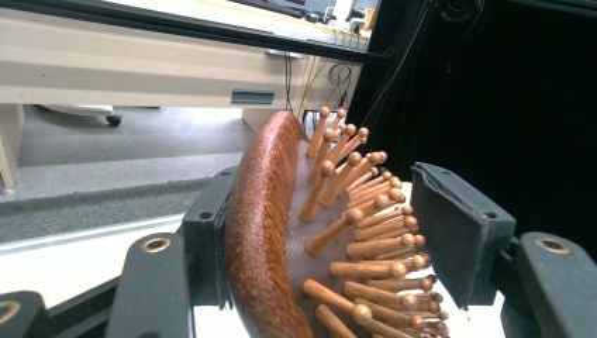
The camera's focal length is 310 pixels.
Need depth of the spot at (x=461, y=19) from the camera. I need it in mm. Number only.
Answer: 1201
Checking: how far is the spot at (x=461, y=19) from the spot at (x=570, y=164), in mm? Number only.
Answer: 663
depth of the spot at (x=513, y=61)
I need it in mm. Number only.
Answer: 1086
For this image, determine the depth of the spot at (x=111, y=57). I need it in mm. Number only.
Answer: 1033
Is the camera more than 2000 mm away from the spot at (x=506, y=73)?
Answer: No
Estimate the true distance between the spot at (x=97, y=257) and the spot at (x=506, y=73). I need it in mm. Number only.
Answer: 1329
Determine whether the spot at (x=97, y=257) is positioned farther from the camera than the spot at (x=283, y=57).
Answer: No
